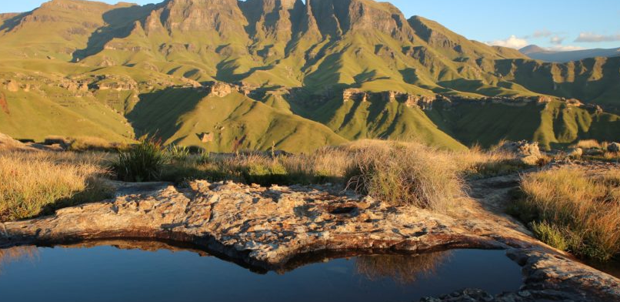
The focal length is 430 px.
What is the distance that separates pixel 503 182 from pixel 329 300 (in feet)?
30.8

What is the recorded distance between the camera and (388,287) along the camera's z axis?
5.87 m

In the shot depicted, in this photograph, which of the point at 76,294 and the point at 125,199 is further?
the point at 125,199

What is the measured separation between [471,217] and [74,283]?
7.34 meters

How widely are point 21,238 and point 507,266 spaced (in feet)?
26.2

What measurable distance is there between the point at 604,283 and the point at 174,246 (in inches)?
253

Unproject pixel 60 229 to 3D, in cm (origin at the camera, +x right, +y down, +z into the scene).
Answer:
(-433, 137, 751)

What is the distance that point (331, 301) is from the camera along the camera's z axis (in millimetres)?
5426

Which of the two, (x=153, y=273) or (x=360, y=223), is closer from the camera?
(x=153, y=273)

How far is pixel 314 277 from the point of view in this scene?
6098 mm

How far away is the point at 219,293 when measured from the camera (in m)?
5.57

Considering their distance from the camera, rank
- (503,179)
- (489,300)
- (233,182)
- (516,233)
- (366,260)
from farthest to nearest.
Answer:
(503,179) > (233,182) > (516,233) > (366,260) > (489,300)

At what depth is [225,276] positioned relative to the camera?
241 inches

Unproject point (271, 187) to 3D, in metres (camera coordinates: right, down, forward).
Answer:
(-0.87, 0.84, 9.85)

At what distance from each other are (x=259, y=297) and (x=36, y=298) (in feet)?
9.05

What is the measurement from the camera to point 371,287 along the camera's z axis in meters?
5.85

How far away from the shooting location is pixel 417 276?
6246mm

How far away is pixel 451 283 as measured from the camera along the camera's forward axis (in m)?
6.06

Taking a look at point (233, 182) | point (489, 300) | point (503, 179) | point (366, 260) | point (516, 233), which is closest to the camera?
point (489, 300)

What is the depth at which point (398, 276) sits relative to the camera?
20.5 ft

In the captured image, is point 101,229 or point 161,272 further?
point 101,229

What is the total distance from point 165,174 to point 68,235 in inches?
186

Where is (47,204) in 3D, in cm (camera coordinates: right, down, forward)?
(-524, 107, 862)
